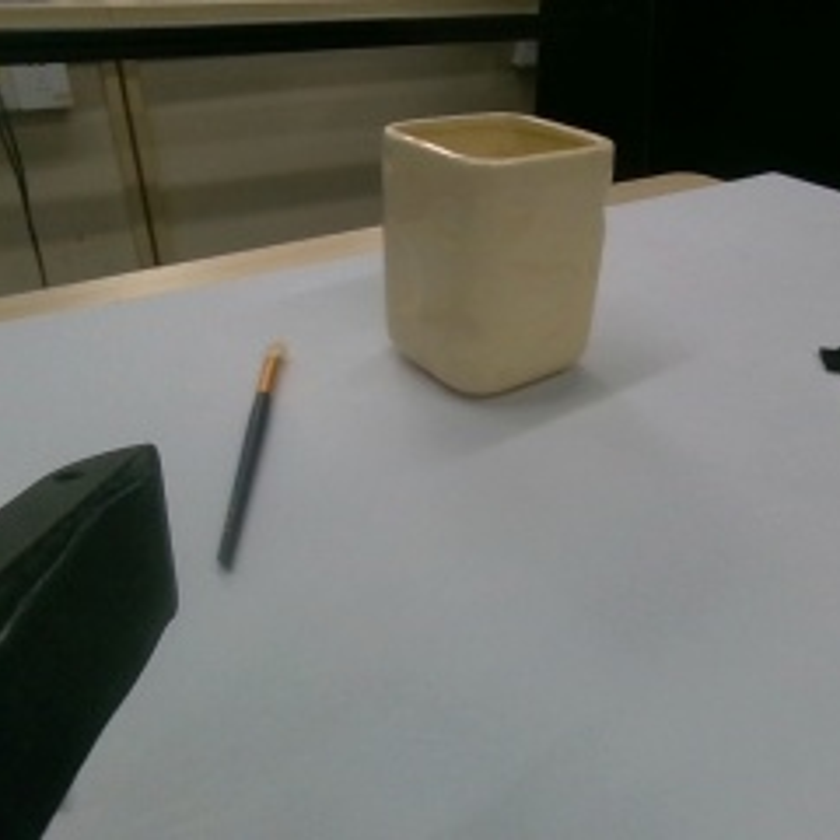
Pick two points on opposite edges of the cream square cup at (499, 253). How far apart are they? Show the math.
Physical span ≈ 9.7 cm
Opposite edges: (386, 253), (600, 253)
Span in pixels = 600 − 386 = 214 px
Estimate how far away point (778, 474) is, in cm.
31.3
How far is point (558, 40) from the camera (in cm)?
136.6
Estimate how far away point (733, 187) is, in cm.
67.3
